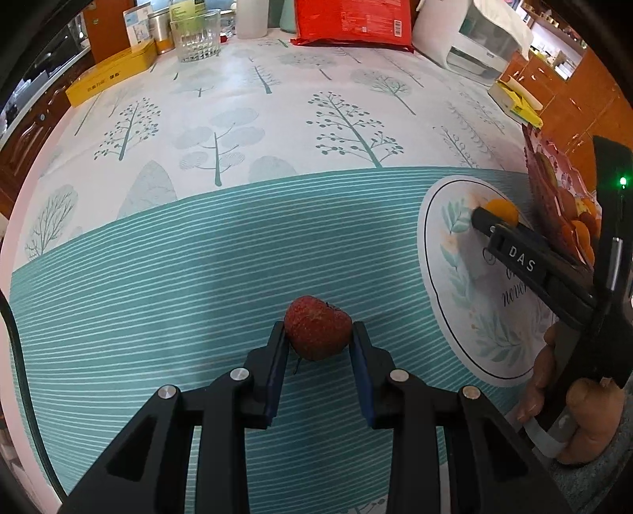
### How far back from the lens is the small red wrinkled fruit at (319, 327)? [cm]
The camera is 10.2 centimeters from the small red wrinkled fruit at (319, 327).

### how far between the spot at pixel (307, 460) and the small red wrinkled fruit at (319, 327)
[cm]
That's roughly 8.2 centimeters.

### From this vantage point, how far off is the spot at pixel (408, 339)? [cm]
It's roughly 13.6 centimeters from the lens.

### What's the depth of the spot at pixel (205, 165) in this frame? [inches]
The spot at pixel (205, 165) sits about 6.4 inches away.

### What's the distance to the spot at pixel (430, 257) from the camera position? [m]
It's about 0.159 meters away.

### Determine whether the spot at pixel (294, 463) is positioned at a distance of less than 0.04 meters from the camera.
No.

